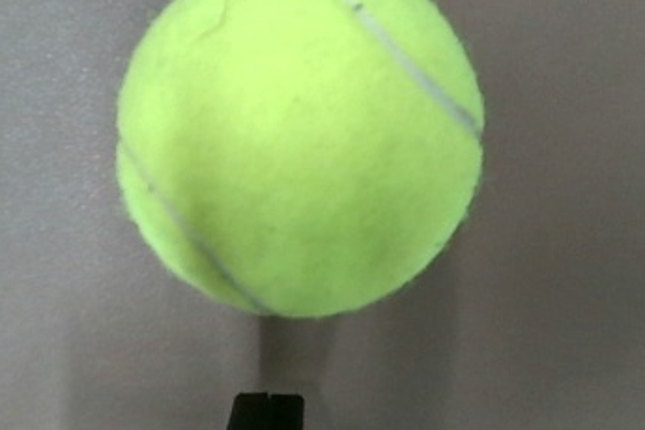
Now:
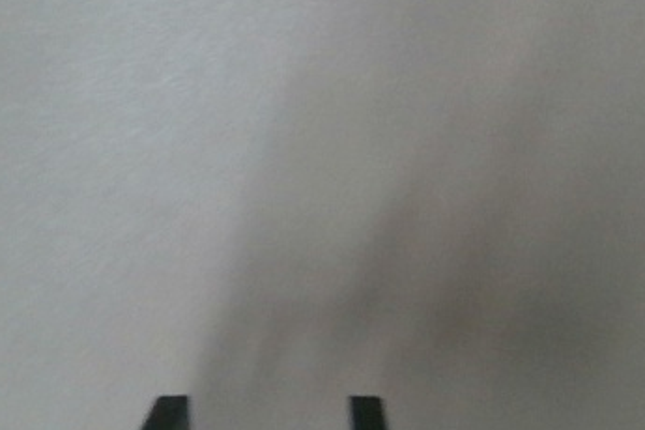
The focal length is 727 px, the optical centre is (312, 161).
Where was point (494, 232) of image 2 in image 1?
out of view
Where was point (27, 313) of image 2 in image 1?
out of view
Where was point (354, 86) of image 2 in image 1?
out of view
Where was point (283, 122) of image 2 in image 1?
out of view
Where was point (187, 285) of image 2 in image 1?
out of view
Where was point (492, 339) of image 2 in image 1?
out of view
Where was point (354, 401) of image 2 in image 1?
on the gripper
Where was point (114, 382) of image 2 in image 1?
out of view
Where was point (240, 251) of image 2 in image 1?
out of view
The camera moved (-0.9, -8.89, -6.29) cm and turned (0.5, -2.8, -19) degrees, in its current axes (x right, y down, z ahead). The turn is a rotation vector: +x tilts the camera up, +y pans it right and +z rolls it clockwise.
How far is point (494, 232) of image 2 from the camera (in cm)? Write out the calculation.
Match in image 1: out of view, so can't triangulate
Estimated depth ~ 22.1 cm
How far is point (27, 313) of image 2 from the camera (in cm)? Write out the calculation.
Match in image 1: out of view, so can't triangulate
Estimated depth ~ 22.1 cm
